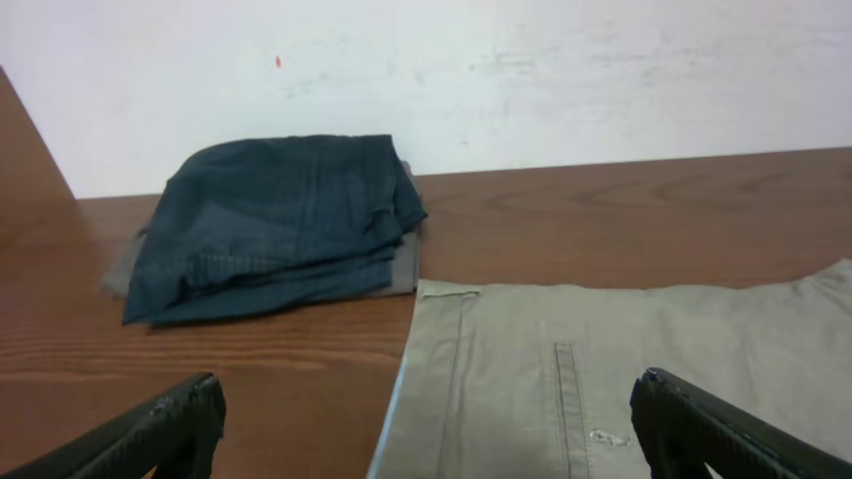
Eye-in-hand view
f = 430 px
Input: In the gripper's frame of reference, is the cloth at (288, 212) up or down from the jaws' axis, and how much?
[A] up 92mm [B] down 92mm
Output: [B] down 92mm
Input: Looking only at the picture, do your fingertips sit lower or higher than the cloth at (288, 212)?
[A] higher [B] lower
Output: [B] lower
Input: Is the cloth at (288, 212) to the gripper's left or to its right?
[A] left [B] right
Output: [A] left
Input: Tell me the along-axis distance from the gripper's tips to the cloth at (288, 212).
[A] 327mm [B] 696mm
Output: [A] 327mm
